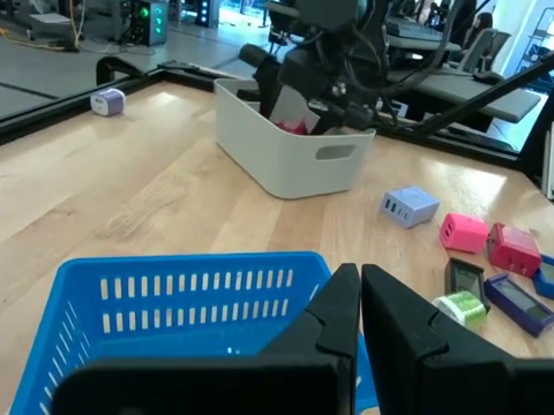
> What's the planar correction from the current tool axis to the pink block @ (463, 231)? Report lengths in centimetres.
14.1 cm right and 10.4 cm down
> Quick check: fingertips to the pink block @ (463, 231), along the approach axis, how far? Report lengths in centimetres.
roughly 28.0 cm
